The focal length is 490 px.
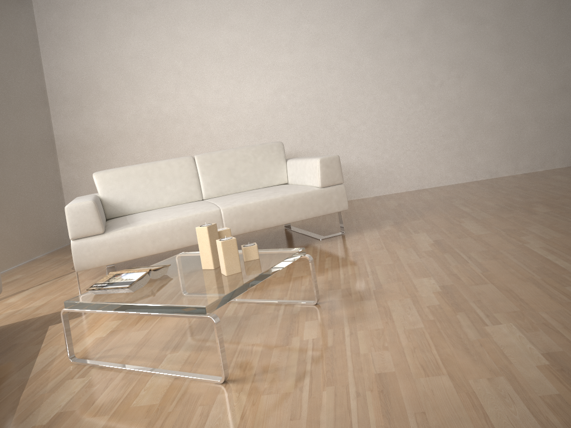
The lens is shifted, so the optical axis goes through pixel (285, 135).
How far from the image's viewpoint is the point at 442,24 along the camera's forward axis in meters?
5.03

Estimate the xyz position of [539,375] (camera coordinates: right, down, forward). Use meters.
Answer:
(0.68, 0.65, 1.31)

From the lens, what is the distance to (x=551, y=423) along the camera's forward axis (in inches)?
43.9

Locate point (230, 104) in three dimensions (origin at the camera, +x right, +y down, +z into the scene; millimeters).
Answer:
(-595, -337, 5237)

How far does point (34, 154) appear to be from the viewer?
5.01 m

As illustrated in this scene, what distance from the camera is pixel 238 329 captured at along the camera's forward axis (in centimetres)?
202

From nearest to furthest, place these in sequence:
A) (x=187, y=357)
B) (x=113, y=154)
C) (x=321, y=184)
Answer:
(x=187, y=357)
(x=321, y=184)
(x=113, y=154)

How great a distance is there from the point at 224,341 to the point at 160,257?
199 cm

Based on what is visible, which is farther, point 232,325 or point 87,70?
point 87,70

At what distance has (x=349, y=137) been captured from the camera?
202 inches

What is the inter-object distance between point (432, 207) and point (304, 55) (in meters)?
2.11

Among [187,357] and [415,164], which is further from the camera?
[415,164]

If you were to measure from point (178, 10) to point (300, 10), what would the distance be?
1323 mm

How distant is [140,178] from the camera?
355cm

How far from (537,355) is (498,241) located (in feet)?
4.32

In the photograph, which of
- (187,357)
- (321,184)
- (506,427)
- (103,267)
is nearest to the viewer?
(506,427)

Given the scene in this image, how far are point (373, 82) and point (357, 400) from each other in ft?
13.3

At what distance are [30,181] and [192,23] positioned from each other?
2296mm

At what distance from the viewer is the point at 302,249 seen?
2.15m

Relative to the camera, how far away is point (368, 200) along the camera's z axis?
16.1 feet

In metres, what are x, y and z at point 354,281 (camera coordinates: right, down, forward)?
(0.34, 0.71, 2.38)

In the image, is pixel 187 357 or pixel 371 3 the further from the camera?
pixel 371 3

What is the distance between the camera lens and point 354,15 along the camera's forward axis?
511cm
